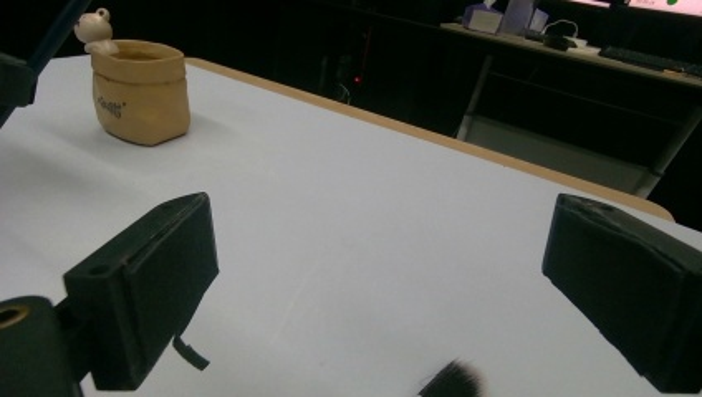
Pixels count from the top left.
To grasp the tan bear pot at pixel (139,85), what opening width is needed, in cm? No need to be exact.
Around 8 centimeters across.
